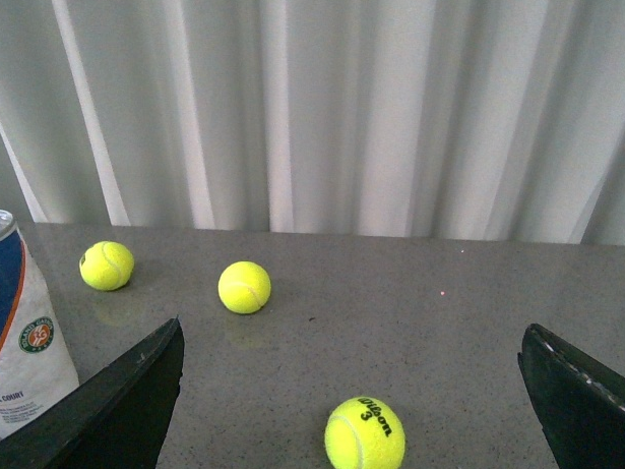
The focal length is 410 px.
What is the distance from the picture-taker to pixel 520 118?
61.8 cm

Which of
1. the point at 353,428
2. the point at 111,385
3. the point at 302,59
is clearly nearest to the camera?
the point at 111,385

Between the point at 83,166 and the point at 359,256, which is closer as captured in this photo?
the point at 359,256

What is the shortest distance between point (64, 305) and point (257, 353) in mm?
282

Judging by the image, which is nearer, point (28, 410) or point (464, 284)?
point (28, 410)

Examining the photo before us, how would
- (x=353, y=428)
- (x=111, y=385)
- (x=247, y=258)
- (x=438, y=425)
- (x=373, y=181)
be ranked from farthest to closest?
(x=373, y=181)
(x=247, y=258)
(x=438, y=425)
(x=353, y=428)
(x=111, y=385)

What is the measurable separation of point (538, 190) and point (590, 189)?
77mm

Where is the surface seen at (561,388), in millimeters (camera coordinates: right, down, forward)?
(52, 32, 83)

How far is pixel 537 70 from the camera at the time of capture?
0.584m

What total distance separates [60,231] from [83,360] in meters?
0.346

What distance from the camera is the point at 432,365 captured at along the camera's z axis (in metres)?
0.457

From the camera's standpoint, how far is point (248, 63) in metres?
0.617

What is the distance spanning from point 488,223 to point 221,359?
1.676 ft

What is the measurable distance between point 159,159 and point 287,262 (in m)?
0.299

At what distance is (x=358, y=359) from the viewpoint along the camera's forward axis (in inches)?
18.23

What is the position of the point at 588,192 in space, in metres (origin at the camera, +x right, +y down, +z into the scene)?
(0.456, -0.069, 0.663)

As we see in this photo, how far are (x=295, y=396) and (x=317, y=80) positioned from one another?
44.2 cm

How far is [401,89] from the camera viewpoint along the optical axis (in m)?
0.606

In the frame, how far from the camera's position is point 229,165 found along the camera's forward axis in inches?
27.02

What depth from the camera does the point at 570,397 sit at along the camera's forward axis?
0.265ft

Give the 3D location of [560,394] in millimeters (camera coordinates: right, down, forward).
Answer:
(52, 34, 84)

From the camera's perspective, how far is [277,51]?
57.9 cm

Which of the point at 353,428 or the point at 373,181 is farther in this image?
the point at 373,181
